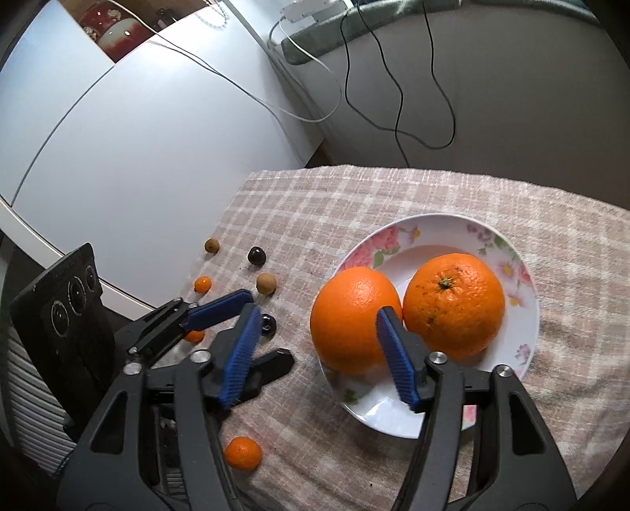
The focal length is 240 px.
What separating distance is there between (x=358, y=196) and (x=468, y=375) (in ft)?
0.843

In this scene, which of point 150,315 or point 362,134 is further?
point 362,134

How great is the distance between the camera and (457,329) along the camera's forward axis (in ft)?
0.387

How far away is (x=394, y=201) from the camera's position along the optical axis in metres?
0.266

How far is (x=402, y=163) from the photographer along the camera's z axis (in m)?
0.591

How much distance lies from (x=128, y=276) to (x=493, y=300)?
0.510m

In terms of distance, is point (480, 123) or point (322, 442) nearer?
point (322, 442)

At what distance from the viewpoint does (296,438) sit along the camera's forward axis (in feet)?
0.564

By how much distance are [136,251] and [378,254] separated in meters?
0.411

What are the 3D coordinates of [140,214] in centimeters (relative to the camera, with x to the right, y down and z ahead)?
(-31.9, -6.1, 35.2)

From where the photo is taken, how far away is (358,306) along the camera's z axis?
14.4 cm

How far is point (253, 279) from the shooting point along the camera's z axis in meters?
0.316

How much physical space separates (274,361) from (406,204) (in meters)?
0.218

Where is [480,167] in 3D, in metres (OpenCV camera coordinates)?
(0.403, -0.198, 0.471)

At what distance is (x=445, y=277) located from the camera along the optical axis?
135mm

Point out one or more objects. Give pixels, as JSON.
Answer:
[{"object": "floral plate", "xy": [523, 326]}]

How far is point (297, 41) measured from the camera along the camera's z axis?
39.1 cm
